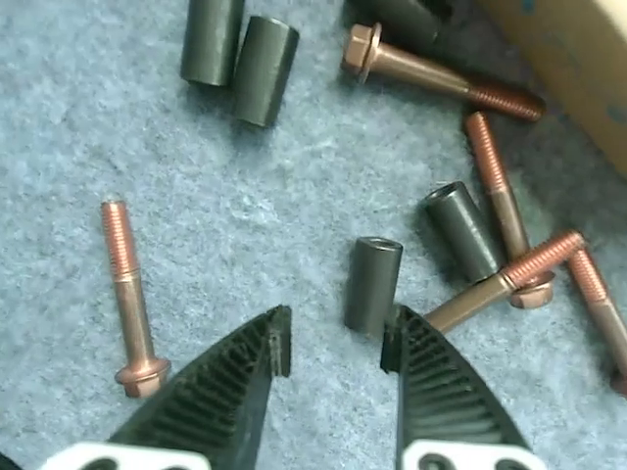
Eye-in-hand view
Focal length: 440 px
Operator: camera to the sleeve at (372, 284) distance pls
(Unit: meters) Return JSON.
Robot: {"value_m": 0.162}
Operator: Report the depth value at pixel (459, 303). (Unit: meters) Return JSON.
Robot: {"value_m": 0.163}
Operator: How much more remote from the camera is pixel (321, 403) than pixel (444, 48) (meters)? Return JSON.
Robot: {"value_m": 0.027}
